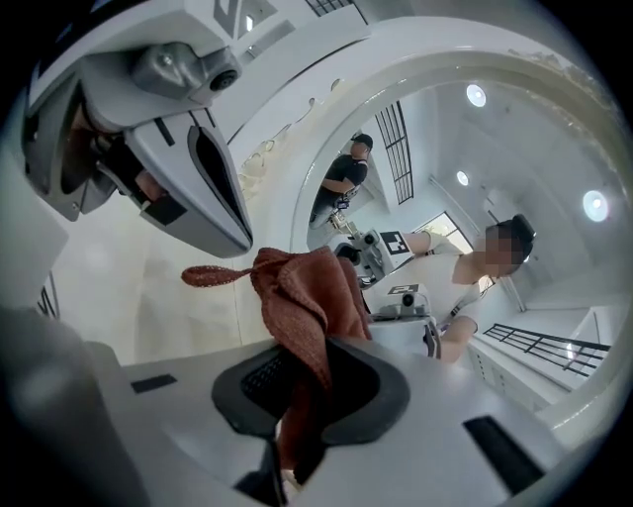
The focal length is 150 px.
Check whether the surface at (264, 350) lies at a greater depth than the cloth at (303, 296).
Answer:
No.
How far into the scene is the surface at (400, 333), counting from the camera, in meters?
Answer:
Roughly 0.122m.
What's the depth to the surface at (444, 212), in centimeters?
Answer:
Roughly 489.6cm.
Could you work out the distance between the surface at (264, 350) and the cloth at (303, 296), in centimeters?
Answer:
Roughly 4.0cm.
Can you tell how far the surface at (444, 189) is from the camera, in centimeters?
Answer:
Roughly 453.9cm.
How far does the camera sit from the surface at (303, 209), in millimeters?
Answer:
Roughly 193mm.
